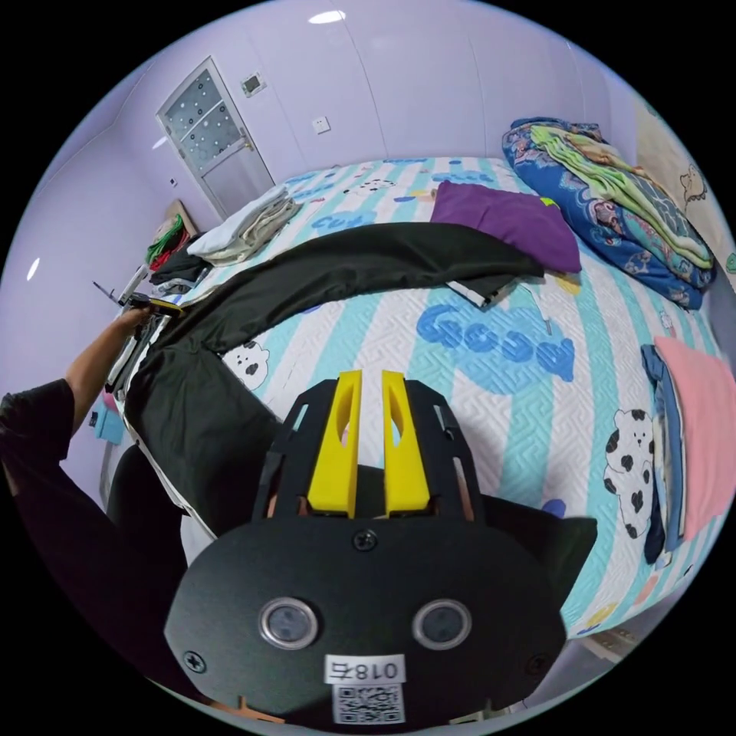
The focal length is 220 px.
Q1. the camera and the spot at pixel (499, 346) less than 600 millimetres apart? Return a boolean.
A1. True

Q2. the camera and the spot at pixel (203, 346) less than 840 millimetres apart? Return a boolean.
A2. True

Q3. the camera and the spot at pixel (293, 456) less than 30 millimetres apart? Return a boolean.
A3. False

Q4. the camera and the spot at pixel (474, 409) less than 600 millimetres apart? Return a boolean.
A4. True

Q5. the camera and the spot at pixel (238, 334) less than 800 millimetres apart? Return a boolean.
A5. True

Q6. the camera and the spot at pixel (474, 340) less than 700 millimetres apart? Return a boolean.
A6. True

